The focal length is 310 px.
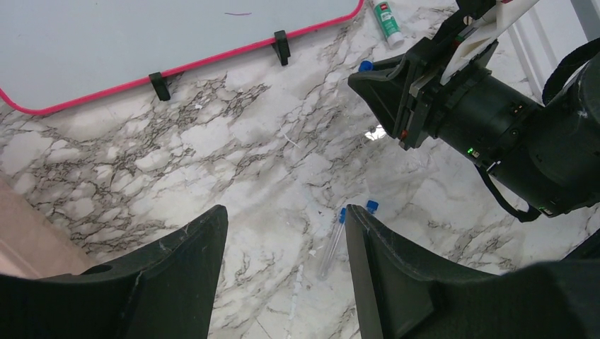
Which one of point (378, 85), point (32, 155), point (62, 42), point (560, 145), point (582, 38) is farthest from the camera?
point (582, 38)

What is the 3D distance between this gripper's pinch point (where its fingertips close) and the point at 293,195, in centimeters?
21.2

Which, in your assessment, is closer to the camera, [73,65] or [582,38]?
[73,65]

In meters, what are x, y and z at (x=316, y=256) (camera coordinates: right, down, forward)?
(0.016, 0.095, 0.349)

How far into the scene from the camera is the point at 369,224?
11.4 centimetres

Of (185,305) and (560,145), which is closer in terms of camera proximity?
(185,305)

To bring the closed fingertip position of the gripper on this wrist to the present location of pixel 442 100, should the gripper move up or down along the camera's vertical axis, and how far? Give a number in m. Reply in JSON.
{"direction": "up", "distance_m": 0.069}

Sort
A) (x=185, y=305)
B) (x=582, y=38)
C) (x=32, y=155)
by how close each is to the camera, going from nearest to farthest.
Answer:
(x=185, y=305) < (x=32, y=155) < (x=582, y=38)

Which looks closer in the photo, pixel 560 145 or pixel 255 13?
pixel 560 145

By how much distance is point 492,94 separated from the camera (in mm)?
206

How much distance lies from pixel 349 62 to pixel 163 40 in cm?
22.6

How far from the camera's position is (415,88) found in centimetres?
19.9

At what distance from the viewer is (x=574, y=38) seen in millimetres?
423

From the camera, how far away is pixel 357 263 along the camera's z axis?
0.120 meters

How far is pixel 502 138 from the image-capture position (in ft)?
0.658

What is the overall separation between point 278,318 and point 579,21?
56.6cm

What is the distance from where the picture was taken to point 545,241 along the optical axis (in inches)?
14.70

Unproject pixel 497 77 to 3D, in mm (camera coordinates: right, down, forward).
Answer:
(267, -131, 415)

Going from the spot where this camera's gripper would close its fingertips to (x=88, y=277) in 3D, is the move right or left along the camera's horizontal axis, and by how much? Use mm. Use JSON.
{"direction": "left", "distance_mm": 38}

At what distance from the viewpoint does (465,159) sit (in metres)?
0.387

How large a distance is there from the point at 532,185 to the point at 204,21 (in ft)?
1.120

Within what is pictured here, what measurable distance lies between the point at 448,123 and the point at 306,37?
25.5 centimetres

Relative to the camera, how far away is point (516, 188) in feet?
0.684

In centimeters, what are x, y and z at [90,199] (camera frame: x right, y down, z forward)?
(-23.9, 3.0, 34.3)

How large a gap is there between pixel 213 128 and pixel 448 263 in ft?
1.098

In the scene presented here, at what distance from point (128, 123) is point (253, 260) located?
0.221m

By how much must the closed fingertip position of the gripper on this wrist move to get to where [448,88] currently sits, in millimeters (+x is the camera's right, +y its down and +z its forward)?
(106, -76, 59)
